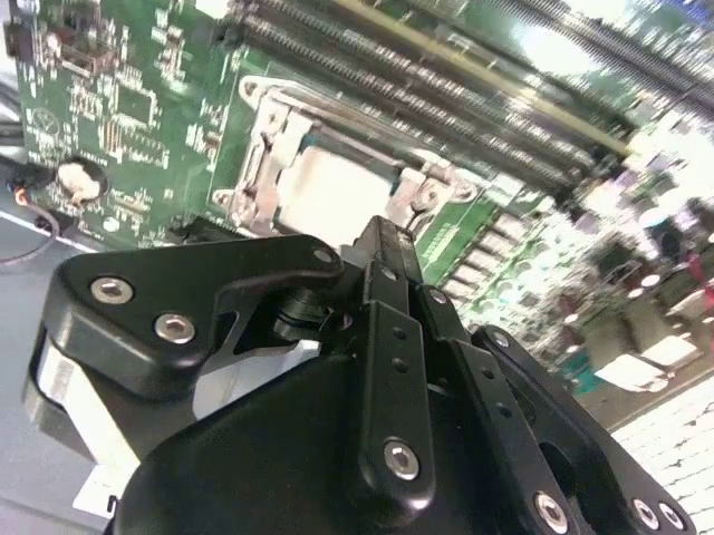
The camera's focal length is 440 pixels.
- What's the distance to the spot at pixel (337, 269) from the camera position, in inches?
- Somewhere near 4.4 in.
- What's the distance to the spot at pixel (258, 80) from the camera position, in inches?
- Somewhere near 6.6 in.
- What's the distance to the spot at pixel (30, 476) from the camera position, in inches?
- Somewhere near 6.4 in.
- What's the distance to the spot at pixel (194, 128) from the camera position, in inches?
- Somewhere near 7.4 in.
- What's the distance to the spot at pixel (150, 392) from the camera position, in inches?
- Somewhere near 2.7 in.
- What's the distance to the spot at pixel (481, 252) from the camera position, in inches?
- Somewhere near 7.7 in.
